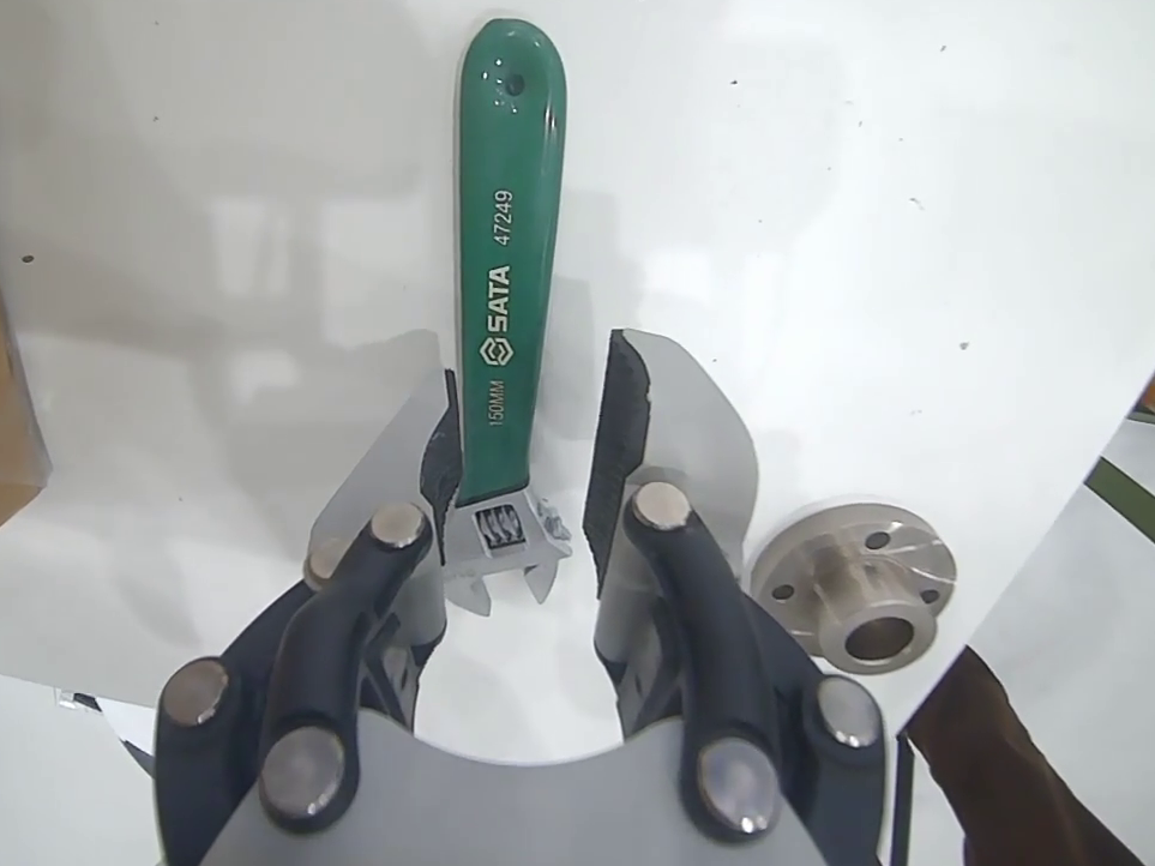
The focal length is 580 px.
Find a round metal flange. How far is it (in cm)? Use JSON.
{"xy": [856, 599], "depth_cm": 15.2}
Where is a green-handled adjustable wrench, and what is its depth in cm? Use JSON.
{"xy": [507, 250], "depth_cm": 12.2}
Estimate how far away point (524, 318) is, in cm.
12.9
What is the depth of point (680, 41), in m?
0.110
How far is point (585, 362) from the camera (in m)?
0.144
